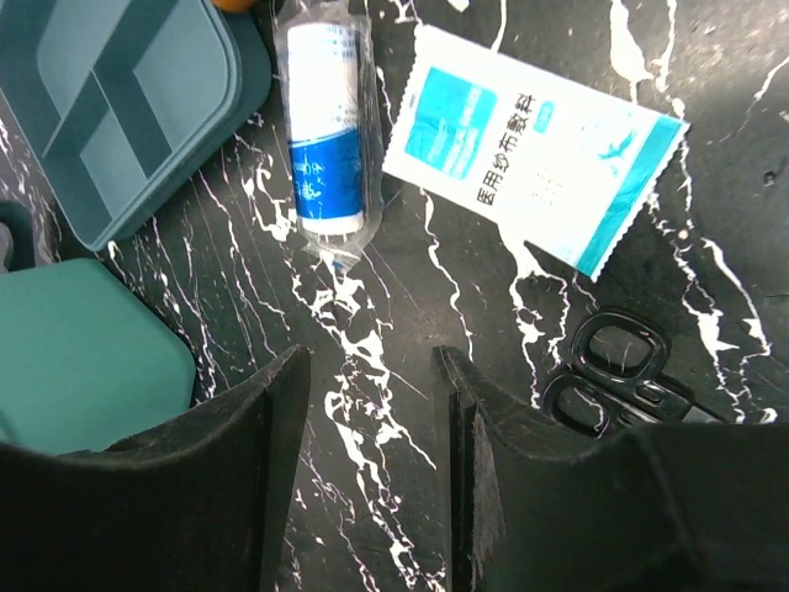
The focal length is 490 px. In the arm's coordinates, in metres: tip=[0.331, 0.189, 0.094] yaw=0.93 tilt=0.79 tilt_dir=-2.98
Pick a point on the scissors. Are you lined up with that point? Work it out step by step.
Scissors: at (636, 395)
Going straight down, the gripper lands at: (479, 286)
Offset right in the picture ≈ 0.069 m
Offset up in the picture ≈ -0.029 m
Picture right, in the arm's axes = (cos(yaw), sin(yaw)) = (cos(0.93), sin(0.93)) = (0.598, 0.802)
Picture up, in the arm's axes = (-sin(yaw), cos(yaw)) = (-0.802, 0.598)
Move = offset right · picture right + offset up · picture up = 0.069 · (0.598, 0.802) + (-0.029) · (-0.802, 0.598) = (0.065, 0.038) m
Target = tip + move = (0.331, 0.189) + (0.065, 0.038) = (0.396, 0.227) m
Distance to move = √(0.065² + 0.038²) = 0.075 m
Lined up (within 0.02 m)? 0.075 ≥ 0.02, so no
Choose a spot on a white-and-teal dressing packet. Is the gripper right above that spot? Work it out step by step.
White-and-teal dressing packet: at (555, 159)
Going straight down, the gripper lands at: (479, 286)
Offset right in the picture ≈ 0.027 m
Offset up in the picture ≈ 0.054 m
Picture right, in the arm's axes = (cos(yaw), sin(yaw)) = (cos(0.93), sin(0.93)) = (0.598, 0.802)
Picture up, in the arm's axes = (-sin(yaw), cos(yaw)) = (-0.802, 0.598)
Move = offset right · picture right + offset up · picture up = 0.027 · (0.598, 0.802) + 0.054 · (-0.802, 0.598) = (-0.027, 0.054) m
Target = tip + move = (0.331, 0.189) + (-0.027, 0.054) = (0.304, 0.243) m
Distance to move = √((-0.027)² + 0.054²) = 0.060 m
Lined up (within 0.02 m)? 0.060 ≥ 0.02, so no
